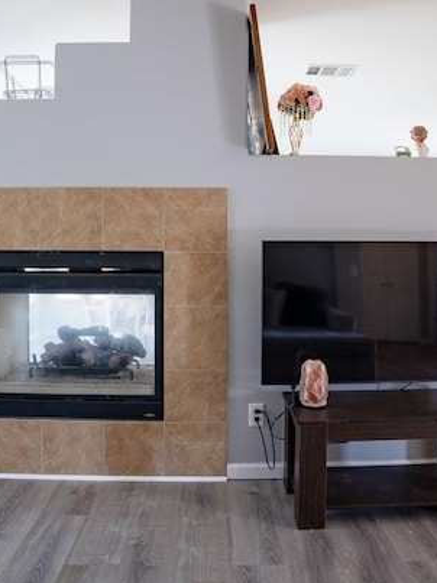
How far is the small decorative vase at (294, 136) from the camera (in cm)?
293.0
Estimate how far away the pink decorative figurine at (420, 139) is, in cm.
319.7
